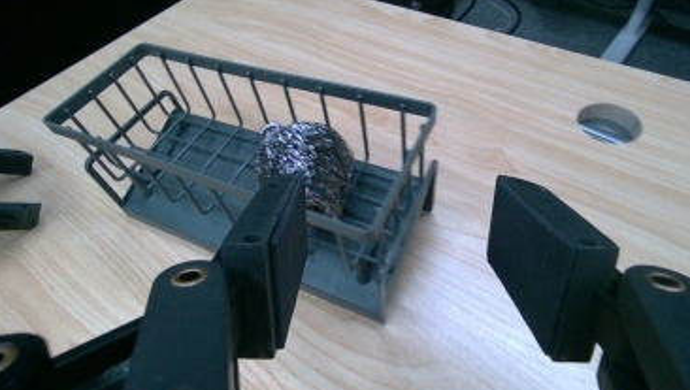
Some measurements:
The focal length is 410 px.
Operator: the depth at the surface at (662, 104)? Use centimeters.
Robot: It's 33.5 cm away.
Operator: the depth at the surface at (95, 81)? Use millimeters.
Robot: Roughly 282 mm.
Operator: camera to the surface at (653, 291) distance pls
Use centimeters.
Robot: Maybe 6.2 cm.
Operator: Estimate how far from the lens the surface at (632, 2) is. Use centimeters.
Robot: 155.1 cm from the camera.
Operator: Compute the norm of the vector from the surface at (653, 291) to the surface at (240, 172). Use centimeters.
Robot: About 28.0 cm apart.
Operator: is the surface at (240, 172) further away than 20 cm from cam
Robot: Yes
